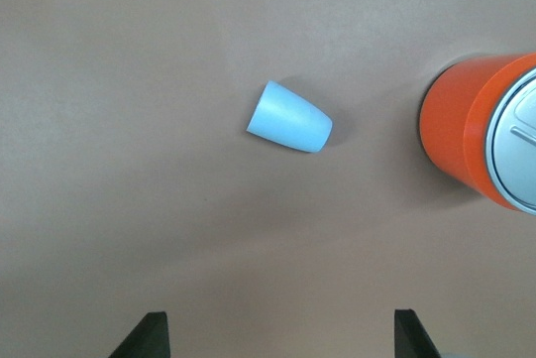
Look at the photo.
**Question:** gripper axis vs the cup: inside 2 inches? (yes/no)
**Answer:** No.

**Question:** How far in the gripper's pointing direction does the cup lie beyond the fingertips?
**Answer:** About 14.3 inches.

